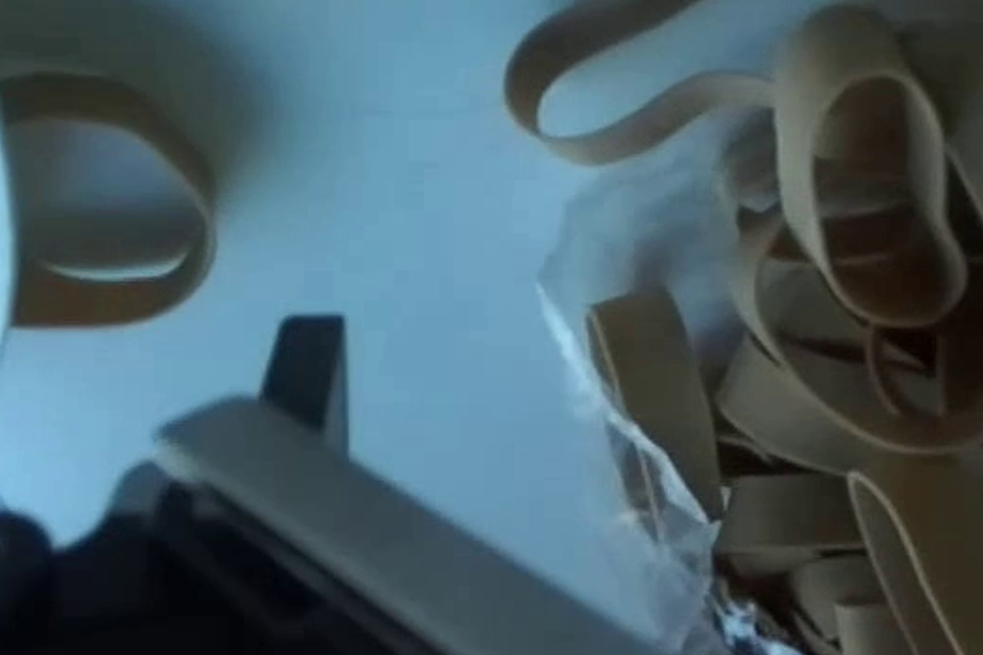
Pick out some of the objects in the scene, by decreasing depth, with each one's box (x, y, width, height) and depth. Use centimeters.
1. tan rubber band: [587, 293, 135, 225], 22.2 cm
2. tan rubber band: [715, 473, 148, 84], 22.1 cm

